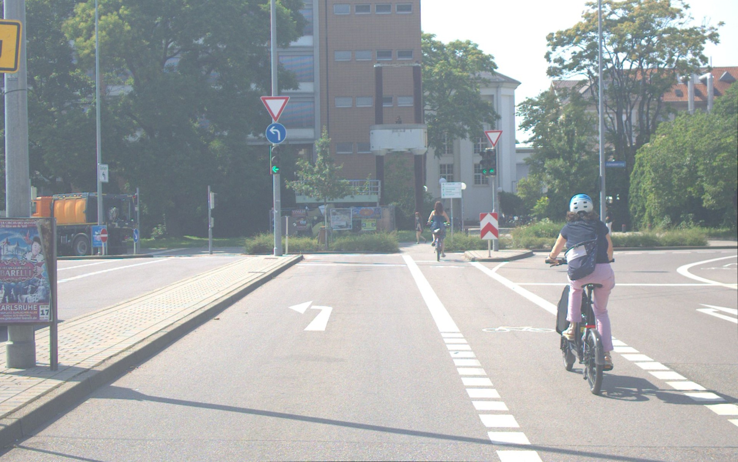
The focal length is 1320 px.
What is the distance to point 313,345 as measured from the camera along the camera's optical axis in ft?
47.2

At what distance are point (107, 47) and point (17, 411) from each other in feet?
220

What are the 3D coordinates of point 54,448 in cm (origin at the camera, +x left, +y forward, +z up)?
(195, 821, -137)

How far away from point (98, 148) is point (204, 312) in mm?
57325

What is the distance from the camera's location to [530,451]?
331 inches

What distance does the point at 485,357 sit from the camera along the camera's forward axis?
13407 millimetres

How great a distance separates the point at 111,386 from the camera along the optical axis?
10922mm

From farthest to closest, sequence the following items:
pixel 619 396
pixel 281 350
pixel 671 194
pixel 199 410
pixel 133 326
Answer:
pixel 671 194
pixel 133 326
pixel 281 350
pixel 619 396
pixel 199 410

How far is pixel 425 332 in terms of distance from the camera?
16.0m

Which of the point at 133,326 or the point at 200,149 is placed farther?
the point at 200,149

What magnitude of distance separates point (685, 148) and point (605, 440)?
62.5 meters

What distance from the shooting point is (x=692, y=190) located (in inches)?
2718

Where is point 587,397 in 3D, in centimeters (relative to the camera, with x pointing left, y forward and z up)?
(-181, 1080, -139)

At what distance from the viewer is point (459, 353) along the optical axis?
1376 cm

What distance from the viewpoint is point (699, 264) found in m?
34.1

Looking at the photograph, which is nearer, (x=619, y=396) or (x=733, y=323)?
(x=619, y=396)

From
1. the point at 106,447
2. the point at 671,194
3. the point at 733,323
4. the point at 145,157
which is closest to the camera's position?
the point at 106,447

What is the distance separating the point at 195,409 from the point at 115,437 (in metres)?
1.20

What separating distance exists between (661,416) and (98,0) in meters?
70.8

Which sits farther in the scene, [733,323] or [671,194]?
[671,194]

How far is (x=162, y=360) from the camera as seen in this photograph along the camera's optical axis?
1288 centimetres

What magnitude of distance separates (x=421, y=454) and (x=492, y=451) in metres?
0.49

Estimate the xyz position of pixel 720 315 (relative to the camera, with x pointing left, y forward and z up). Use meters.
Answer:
(-5.09, 18.94, -1.27)
